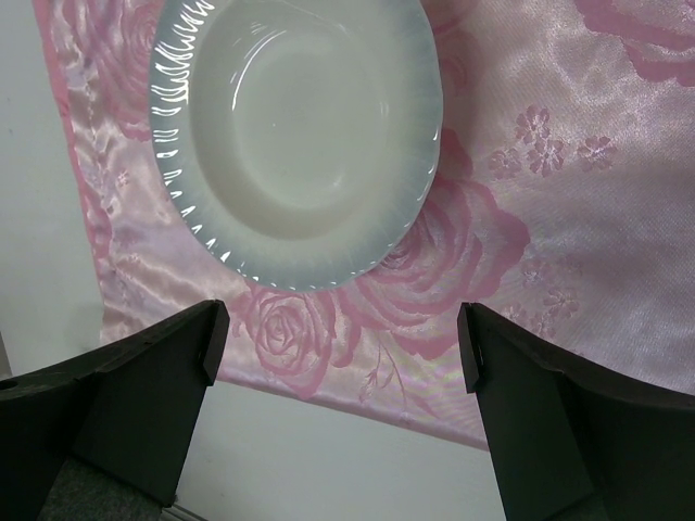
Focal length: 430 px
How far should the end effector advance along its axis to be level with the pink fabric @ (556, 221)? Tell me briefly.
Roughly 7 cm ahead of the tips.
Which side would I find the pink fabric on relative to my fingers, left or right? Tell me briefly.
Right, judging by the image.
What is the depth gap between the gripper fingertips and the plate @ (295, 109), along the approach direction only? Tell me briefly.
17 cm in the pointing direction.
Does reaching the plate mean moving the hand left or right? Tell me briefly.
Left, judging by the image.
